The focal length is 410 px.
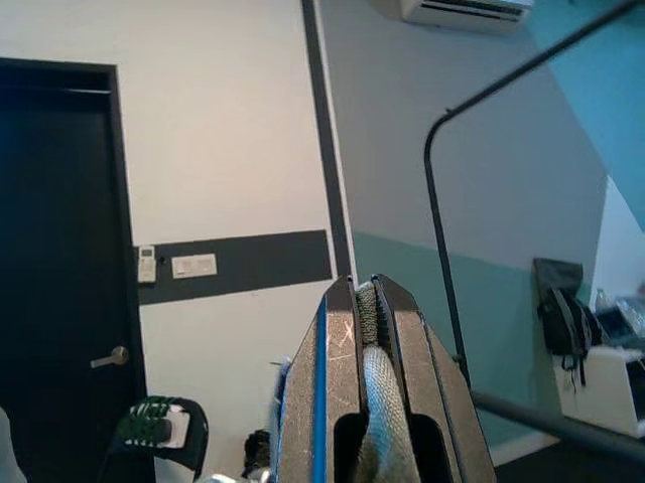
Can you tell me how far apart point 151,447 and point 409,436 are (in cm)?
128.4

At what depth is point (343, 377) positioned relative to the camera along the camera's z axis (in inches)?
2.84

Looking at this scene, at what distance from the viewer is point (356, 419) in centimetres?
6.8

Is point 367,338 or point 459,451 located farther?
point 367,338

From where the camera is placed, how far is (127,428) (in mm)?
1192

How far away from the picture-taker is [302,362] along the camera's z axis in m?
0.08

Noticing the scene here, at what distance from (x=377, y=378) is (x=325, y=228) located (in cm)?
157.6

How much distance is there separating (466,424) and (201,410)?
122.6 cm

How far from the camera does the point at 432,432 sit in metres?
0.07

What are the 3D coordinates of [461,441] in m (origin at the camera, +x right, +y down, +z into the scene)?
(0.022, 0.033, 0.065)

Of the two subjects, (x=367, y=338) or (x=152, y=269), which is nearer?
(x=367, y=338)

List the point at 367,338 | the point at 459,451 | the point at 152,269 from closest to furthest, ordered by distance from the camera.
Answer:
the point at 459,451
the point at 367,338
the point at 152,269

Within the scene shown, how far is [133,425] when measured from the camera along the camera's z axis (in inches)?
46.49

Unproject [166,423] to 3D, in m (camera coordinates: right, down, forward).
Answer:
(-0.439, 0.527, 1.134)

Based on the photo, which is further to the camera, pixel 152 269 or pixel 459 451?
pixel 152 269

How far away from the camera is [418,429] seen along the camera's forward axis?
68 millimetres

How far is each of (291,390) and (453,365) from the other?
0.101ft

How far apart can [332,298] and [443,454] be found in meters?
0.04

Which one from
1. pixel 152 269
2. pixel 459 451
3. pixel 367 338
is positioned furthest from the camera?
pixel 152 269

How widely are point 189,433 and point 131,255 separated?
630mm

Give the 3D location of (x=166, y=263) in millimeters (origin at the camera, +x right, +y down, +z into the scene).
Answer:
(-552, 97, 1432)

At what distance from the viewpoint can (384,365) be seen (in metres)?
0.08

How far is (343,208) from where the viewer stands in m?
1.69
